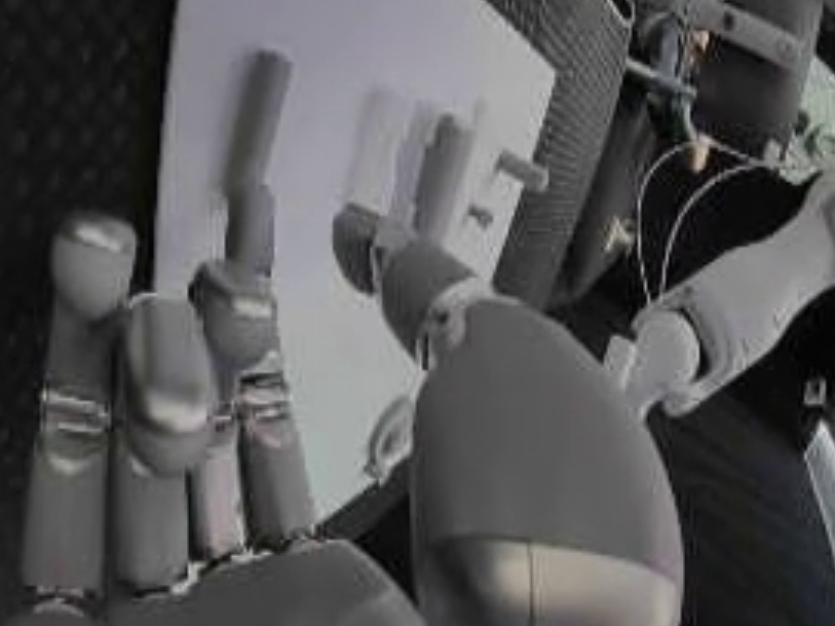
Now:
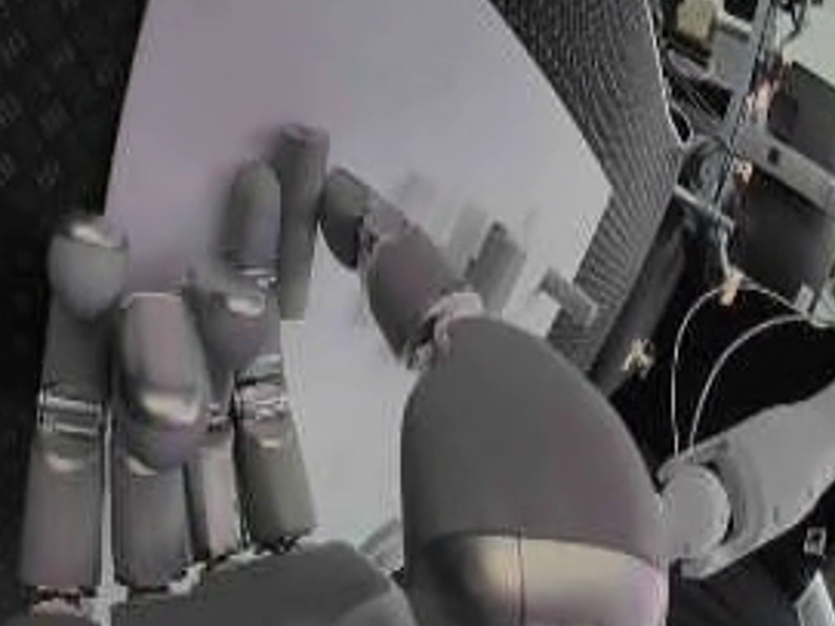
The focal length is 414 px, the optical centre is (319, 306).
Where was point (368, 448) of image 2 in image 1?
[369, 323]
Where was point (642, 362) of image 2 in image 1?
[625, 240]
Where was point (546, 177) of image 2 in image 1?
[489, 72]
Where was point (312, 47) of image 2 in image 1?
[292, 11]
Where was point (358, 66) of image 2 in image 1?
[325, 17]
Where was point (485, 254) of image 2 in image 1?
[438, 142]
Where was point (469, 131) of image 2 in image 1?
[416, 47]
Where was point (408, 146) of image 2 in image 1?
[368, 68]
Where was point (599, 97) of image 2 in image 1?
out of view
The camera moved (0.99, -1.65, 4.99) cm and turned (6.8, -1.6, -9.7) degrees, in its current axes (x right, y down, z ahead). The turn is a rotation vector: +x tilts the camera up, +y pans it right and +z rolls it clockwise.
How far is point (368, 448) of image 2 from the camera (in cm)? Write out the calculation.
Match in image 1: (369, 323)
Lens distortion: too large to triangulate
Depth ≈ 24.1 cm
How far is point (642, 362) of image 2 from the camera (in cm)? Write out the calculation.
Match in image 1: (625, 240)
Lens distortion: too large to triangulate
Depth ≈ 137.5 cm
